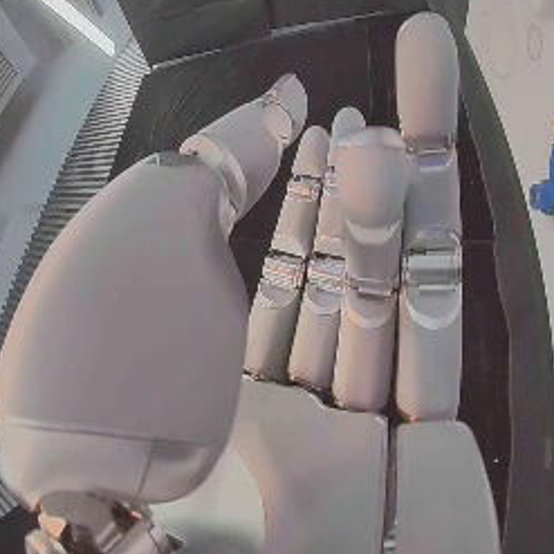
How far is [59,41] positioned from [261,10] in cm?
147.5

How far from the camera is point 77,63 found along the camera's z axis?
140.9 cm

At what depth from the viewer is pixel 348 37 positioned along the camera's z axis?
37.71 inches

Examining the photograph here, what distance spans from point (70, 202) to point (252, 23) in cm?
96.2

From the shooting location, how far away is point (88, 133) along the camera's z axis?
1.157 m

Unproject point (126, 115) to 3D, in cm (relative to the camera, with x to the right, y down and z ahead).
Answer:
(-65.4, -55.5, 112.4)

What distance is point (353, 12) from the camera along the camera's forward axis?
97.1 centimetres

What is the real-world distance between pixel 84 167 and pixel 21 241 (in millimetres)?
409

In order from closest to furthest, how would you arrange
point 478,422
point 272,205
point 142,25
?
point 478,422
point 272,205
point 142,25

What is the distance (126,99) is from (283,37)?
75.6 centimetres

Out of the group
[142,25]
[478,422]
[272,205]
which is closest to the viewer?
[478,422]

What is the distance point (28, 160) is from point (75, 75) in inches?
22.77

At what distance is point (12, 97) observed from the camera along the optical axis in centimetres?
113.3

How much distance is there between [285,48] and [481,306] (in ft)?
3.114

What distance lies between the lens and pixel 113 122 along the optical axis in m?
1.133

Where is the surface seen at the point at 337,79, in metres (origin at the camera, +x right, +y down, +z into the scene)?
(0.214, -0.508, 0.899)

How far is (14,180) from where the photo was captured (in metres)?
1.096

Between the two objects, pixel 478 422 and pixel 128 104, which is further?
pixel 128 104

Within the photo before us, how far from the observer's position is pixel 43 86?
1275 mm

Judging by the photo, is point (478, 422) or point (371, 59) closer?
point (478, 422)

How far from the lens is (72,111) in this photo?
1.317m

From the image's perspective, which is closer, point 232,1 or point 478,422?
point 478,422

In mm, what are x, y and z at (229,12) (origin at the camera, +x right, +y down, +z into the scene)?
(-166, -836, 992)
